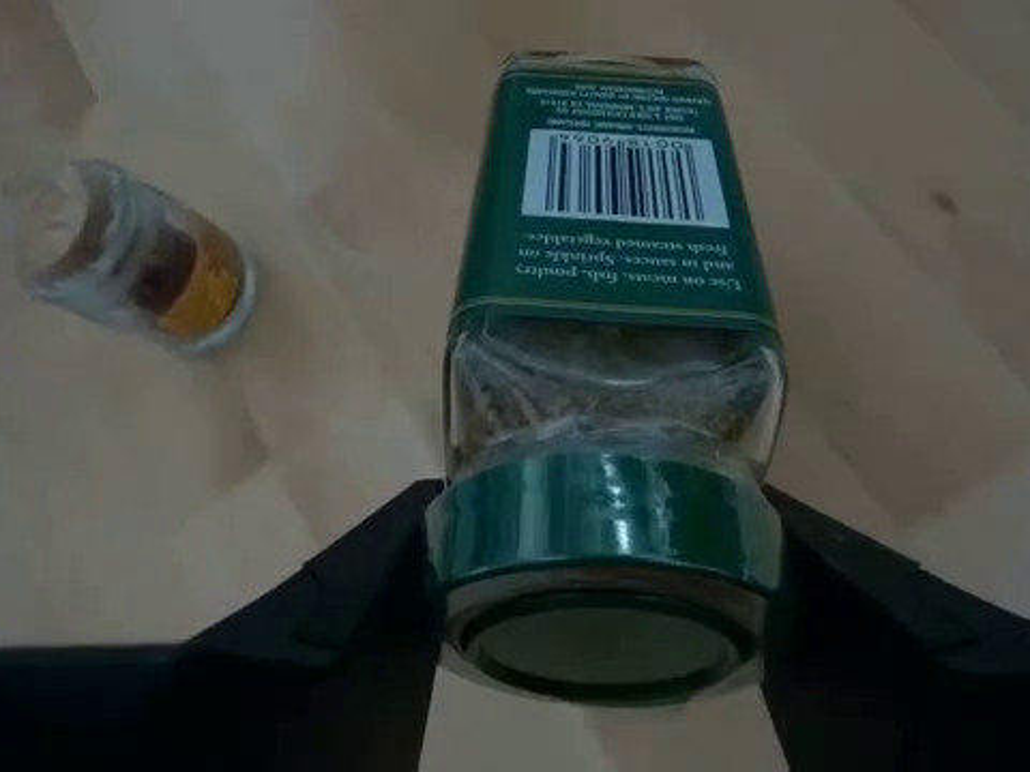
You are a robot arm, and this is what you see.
Of the green-lidded jar at [608, 532] and the small cork-topped spice jar at [125, 258], the one sitting further away is the small cork-topped spice jar.
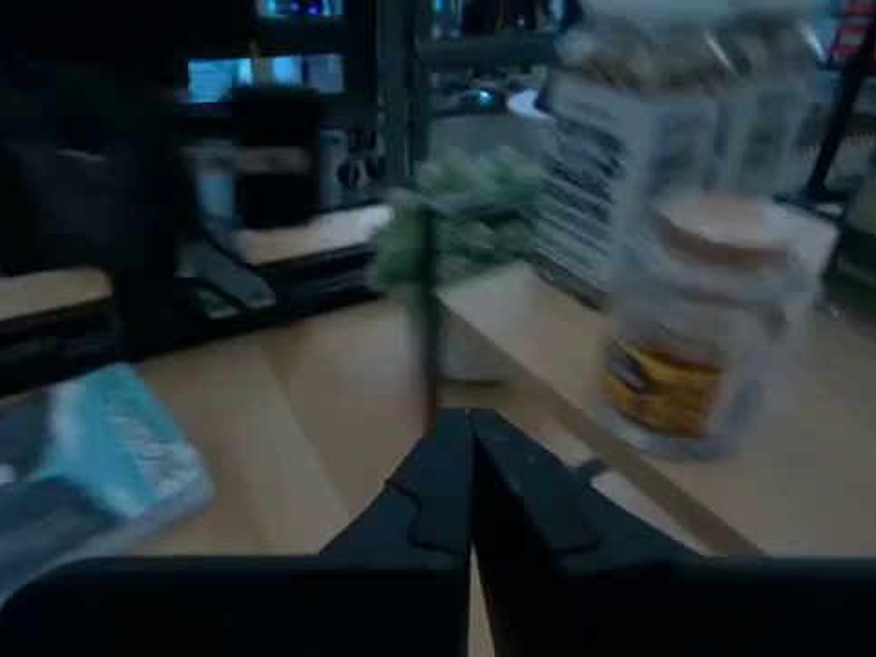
Of the jar at [709, 281] and the book at [52, 482], the one sitting further away is the book.
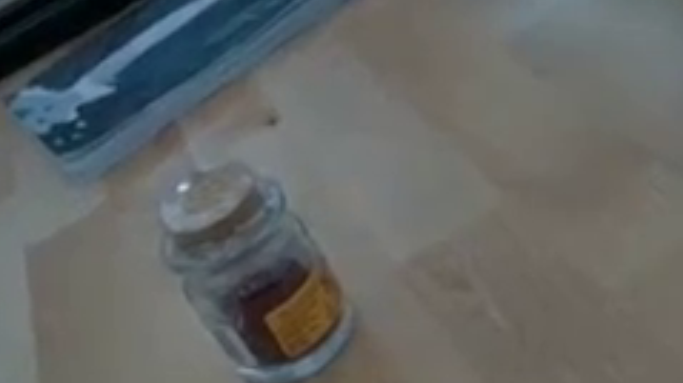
Of the jar at [258, 281] and the book at [144, 70], the one sitting further away is the book.
